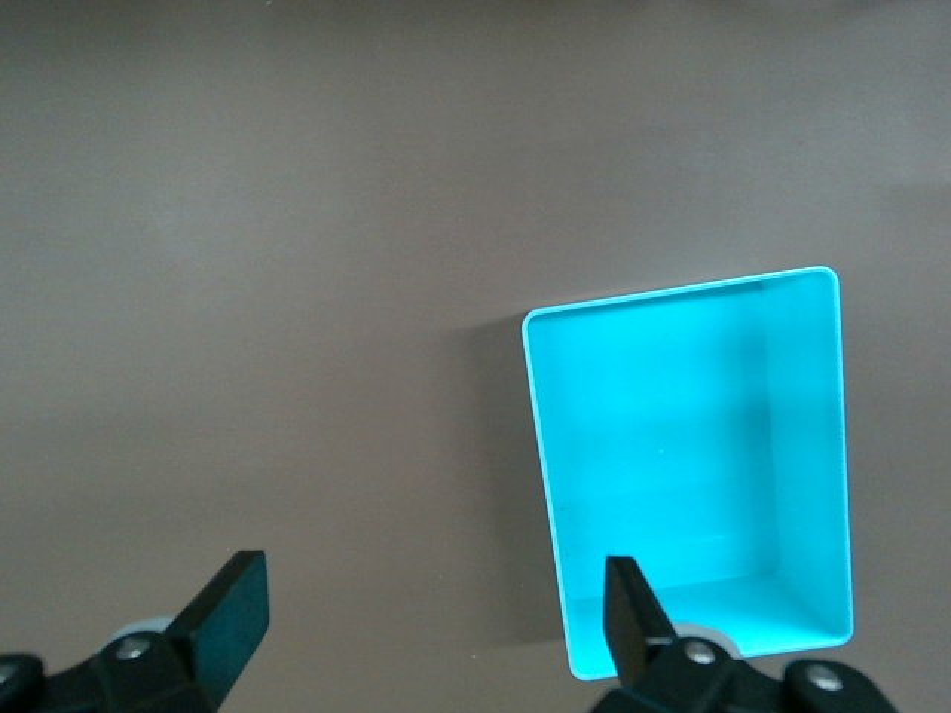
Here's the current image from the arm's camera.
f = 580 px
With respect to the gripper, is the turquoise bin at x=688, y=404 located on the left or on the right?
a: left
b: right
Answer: b
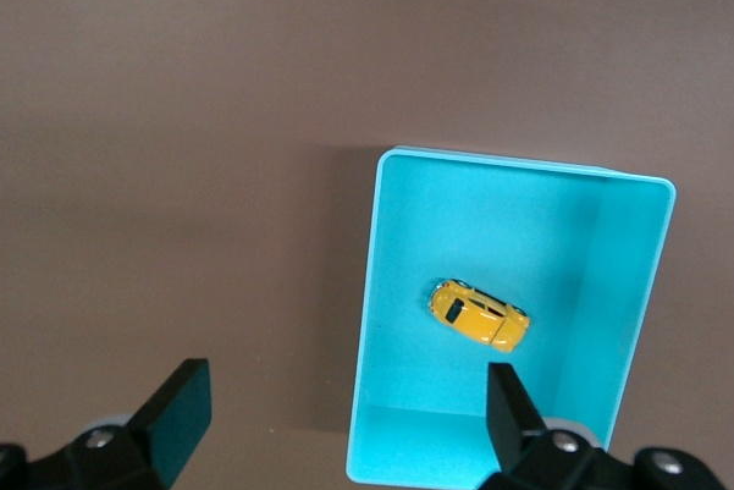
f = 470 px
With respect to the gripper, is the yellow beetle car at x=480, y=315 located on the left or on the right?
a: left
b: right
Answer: b
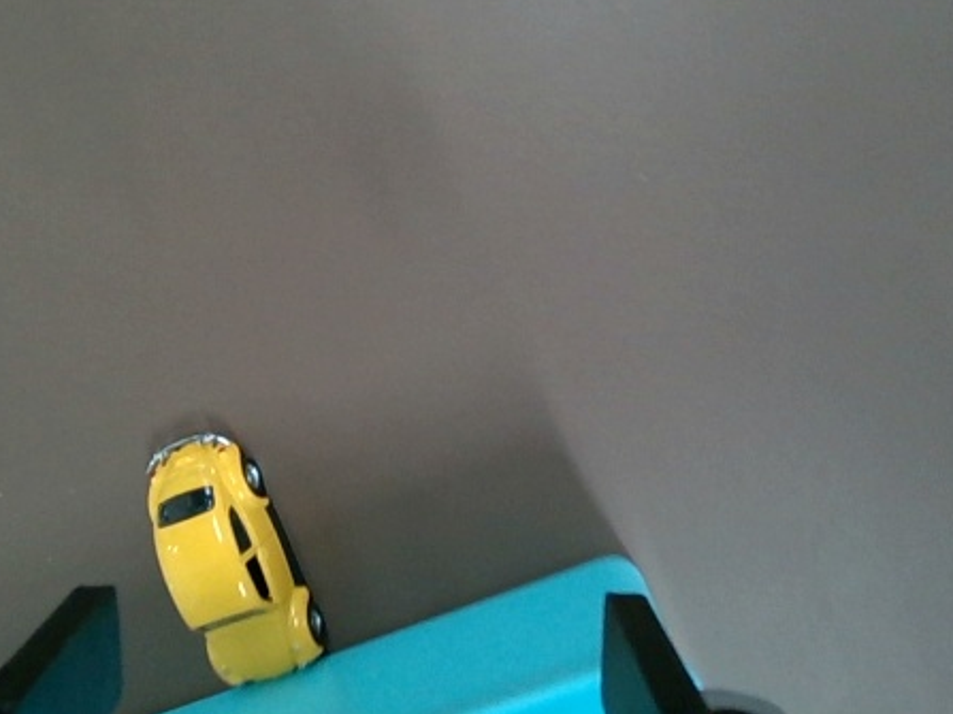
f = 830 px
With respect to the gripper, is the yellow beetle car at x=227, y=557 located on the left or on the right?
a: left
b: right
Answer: a
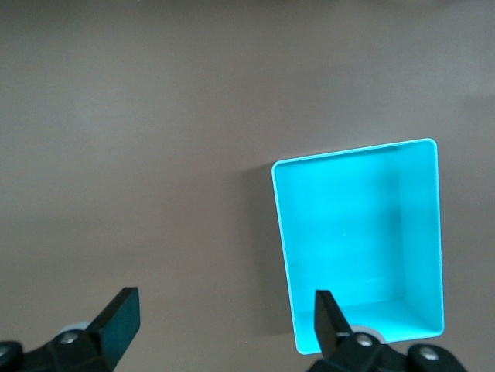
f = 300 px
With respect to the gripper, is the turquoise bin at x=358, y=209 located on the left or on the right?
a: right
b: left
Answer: a
